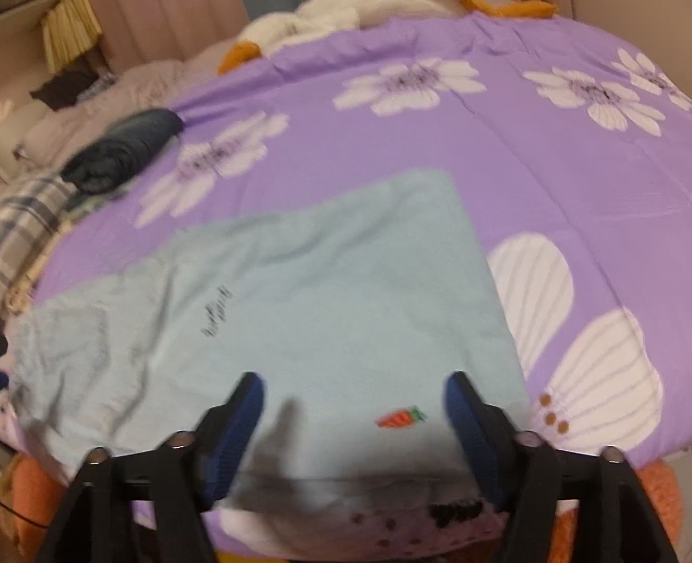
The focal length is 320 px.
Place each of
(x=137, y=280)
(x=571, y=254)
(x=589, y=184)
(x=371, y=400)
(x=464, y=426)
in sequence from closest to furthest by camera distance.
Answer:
(x=464, y=426) → (x=371, y=400) → (x=571, y=254) → (x=589, y=184) → (x=137, y=280)

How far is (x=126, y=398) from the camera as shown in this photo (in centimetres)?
17.0

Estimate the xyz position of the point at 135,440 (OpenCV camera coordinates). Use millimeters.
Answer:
(-134, 98, 149)

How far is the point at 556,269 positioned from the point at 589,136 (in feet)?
0.67

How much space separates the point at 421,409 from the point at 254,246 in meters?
0.17

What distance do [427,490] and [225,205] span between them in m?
0.29

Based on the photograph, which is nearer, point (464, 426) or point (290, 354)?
point (464, 426)

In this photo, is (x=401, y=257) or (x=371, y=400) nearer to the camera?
(x=371, y=400)

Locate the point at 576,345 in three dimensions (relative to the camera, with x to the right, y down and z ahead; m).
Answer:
(0.114, 0.030, 0.125)

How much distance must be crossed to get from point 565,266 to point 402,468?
0.464ft

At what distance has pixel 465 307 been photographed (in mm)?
154

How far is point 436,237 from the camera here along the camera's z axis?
0.18 meters

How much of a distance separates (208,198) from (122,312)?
0.15 m

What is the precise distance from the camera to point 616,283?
0.13m

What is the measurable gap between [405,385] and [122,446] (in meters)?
0.18

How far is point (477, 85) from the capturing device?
0.35m

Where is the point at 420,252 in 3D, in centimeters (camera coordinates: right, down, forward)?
(4.3, -1.7, 18.2)

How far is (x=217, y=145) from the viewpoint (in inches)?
16.90

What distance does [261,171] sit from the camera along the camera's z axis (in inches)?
12.52

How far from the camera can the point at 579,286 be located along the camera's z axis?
142mm

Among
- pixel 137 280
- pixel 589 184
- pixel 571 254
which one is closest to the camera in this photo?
pixel 571 254

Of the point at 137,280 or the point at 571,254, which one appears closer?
the point at 571,254

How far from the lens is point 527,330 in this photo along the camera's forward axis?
13.8 cm
